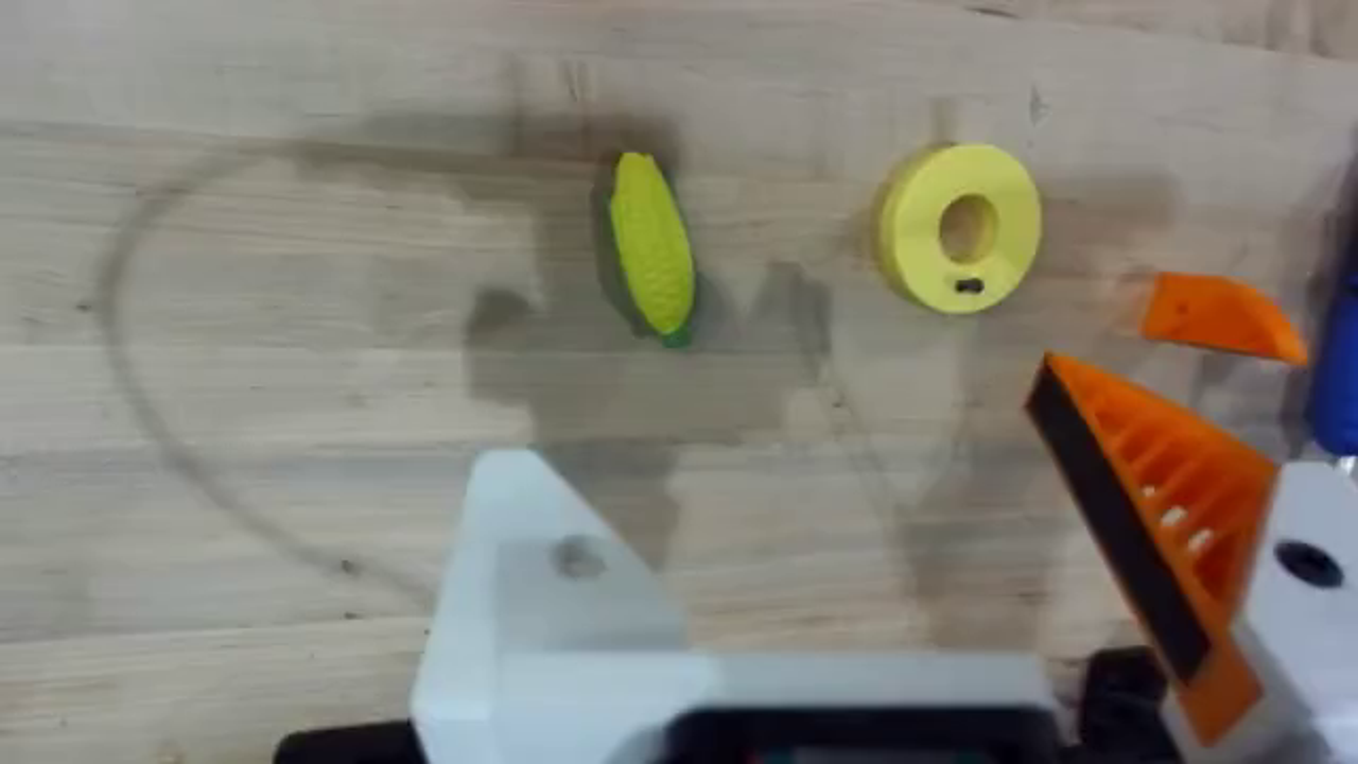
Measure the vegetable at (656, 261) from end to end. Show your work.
True span ≈ 9.2 cm
Edge pixels: (630, 154), (678, 346)
Apparent span = √((678 - 630)² + (346 - 154)²) = 198 px
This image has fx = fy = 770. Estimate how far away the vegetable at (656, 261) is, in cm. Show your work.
Depth = focal length · true span / apparent span = 770 · 9.2 / 198 = 35.8 cm
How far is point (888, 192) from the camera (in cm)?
41.7
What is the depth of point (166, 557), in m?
0.35
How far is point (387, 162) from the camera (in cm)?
35.6
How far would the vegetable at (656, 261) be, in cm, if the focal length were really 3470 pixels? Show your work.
Depth = focal length · true span / apparent span = 3470 · 9.2 / 198 = 161.2 cm
